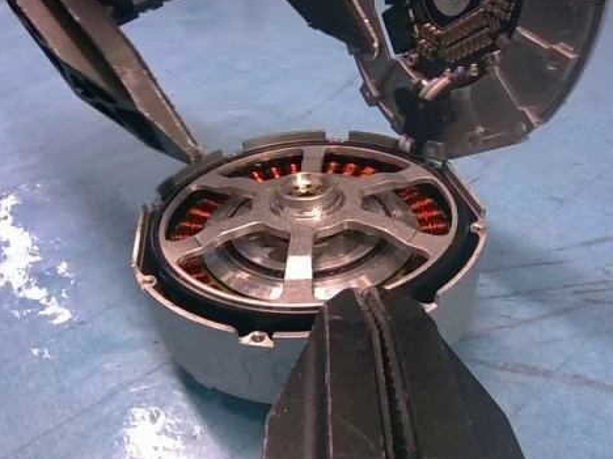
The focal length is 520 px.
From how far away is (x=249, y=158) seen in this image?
165 millimetres

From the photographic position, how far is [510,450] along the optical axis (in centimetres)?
6.2

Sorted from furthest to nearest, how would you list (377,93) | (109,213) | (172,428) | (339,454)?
(109,213) → (377,93) → (172,428) → (339,454)

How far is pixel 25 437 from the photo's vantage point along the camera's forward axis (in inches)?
5.07

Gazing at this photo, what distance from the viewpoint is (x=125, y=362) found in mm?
146

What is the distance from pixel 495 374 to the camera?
0.132 metres

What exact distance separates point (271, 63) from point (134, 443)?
0.881 ft

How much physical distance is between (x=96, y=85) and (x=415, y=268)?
9.6 cm

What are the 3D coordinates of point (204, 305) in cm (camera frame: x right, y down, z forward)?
(-2.2, 1.6, 11.1)

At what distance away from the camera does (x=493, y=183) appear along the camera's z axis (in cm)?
20.1

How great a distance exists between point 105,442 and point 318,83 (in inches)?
9.09

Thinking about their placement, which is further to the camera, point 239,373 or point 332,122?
point 332,122

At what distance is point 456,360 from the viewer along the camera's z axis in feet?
0.246

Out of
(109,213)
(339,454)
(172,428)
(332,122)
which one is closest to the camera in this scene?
(339,454)

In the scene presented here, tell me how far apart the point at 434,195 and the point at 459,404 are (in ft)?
0.264

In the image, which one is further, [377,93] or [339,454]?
[377,93]

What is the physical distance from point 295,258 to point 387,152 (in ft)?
0.186

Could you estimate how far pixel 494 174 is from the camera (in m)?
0.206

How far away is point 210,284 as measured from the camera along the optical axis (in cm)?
11.8

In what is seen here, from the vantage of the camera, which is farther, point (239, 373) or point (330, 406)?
point (239, 373)

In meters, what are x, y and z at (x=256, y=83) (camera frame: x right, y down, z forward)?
(-0.030, -0.088, 0.316)

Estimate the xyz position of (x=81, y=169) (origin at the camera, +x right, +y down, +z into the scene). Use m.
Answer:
(-0.105, -0.028, 0.243)

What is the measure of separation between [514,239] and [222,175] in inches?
3.85
